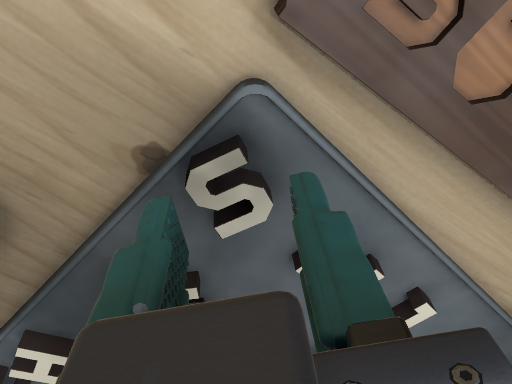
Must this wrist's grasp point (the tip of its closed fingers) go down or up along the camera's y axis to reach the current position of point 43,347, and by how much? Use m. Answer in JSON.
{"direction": "down", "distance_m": 0.098}

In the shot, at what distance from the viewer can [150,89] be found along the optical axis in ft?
0.640

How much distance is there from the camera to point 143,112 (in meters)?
0.202

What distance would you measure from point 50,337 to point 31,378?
0.117ft

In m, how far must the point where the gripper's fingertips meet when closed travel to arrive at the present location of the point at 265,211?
0.063

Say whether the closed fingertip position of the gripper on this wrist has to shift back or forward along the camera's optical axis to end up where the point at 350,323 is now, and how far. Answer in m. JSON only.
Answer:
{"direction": "back", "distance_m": 0.072}

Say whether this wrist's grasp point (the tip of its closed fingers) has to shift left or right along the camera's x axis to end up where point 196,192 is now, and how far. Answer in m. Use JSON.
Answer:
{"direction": "left", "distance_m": 0.023}

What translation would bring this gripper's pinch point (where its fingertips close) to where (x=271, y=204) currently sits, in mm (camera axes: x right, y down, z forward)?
(16, -2, 60)

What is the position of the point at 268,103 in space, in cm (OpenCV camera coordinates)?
(0.6, -4.4, 20.0)

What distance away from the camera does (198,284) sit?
0.841 ft

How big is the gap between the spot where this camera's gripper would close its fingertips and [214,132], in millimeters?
64

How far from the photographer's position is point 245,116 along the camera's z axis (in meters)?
0.203

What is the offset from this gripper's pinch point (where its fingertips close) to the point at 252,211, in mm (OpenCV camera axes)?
(6, 2, 61)

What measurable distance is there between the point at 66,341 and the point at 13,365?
3.9cm

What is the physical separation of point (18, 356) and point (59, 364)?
0.088 ft

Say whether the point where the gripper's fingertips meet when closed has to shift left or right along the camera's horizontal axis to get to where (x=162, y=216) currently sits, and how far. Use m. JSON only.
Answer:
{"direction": "left", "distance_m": 0.025}

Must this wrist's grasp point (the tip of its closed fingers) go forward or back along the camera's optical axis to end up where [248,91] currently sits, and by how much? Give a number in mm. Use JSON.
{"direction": "forward", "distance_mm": 27}

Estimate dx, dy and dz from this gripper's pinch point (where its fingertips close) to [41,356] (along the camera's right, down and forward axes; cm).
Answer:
(-14.0, 10.4, 11.9)

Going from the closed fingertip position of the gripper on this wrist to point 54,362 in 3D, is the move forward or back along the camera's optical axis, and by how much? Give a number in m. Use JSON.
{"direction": "forward", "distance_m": 0.124}

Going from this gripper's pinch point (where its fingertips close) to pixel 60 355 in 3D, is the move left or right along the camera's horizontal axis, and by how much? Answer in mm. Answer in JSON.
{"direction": "left", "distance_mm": 128}
